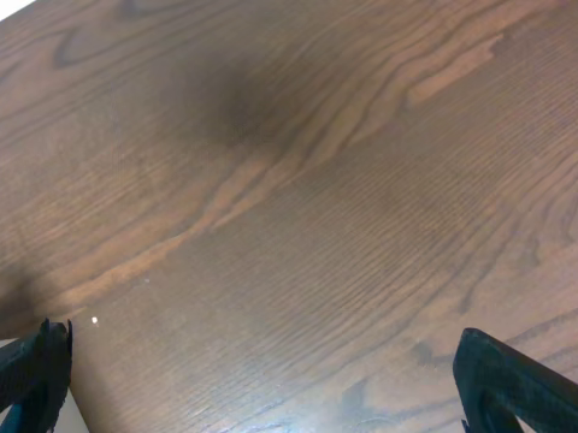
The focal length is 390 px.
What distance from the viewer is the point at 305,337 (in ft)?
1.126

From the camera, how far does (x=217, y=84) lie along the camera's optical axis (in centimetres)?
40.0

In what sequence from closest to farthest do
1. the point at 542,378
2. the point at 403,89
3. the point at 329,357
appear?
the point at 542,378
the point at 329,357
the point at 403,89

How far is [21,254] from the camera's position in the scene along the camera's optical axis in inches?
14.40

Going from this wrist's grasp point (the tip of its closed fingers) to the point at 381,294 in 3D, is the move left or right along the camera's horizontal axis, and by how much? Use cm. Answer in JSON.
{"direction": "right", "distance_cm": 8.7}

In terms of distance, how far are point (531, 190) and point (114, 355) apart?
0.406m

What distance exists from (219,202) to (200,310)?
102mm

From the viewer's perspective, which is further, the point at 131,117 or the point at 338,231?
the point at 131,117

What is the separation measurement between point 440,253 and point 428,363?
0.095 m

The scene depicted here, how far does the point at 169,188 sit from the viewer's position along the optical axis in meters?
0.376

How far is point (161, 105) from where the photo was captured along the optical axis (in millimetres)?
397

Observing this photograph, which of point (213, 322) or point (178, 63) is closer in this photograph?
point (213, 322)

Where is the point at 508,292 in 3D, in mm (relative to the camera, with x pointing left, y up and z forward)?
(-188, -66, 347)

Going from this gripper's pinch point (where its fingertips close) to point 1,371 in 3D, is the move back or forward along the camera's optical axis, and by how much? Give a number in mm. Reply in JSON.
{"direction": "back", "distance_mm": 24}

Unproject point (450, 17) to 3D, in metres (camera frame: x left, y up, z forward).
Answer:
(-0.165, 0.204, 0.409)

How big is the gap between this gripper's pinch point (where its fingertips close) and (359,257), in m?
0.271

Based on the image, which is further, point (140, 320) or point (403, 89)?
point (403, 89)

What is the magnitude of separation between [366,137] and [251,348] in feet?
0.734

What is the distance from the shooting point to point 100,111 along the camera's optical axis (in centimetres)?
39.7

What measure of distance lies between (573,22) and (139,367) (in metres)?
0.532

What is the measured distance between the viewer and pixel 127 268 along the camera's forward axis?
360mm

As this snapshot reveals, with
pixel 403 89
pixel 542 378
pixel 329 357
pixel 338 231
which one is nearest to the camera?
pixel 542 378

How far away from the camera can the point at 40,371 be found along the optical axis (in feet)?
0.264

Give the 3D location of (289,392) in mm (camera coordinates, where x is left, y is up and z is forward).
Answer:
(0, -150, 334)

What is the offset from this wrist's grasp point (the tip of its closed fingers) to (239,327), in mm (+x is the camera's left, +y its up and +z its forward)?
(38, -65, 252)

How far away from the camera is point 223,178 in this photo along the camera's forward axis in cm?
37.7

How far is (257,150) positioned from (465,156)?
196 mm
